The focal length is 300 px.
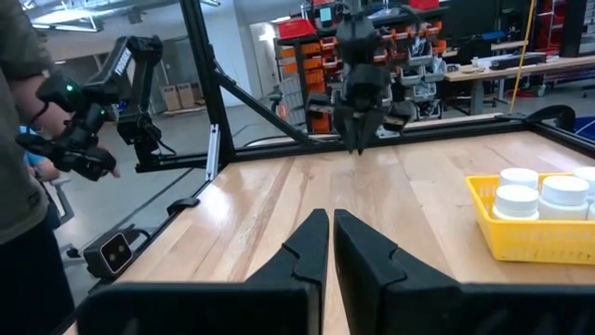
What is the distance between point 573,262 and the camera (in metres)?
0.298

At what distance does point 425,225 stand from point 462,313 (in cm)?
40.2

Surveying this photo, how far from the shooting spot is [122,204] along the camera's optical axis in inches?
105.07

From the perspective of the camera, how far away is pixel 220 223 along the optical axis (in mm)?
505

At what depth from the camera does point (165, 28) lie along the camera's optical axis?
4.550 m

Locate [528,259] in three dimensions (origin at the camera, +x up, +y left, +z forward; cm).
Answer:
(-9.3, -23.8, 30.8)

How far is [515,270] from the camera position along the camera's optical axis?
0.306 m

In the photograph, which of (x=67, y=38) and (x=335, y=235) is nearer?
(x=335, y=235)

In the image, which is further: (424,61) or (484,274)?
(424,61)

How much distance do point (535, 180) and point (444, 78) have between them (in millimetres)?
2172

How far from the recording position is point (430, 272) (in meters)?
0.062

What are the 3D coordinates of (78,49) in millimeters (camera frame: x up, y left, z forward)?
(1812, 3345, 4541)

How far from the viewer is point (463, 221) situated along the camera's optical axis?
400 millimetres

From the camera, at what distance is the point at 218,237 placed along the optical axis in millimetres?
464

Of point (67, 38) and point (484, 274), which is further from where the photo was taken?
point (67, 38)

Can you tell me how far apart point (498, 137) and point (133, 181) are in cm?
335.9

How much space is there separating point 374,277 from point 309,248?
17 millimetres

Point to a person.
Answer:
(17, 200)
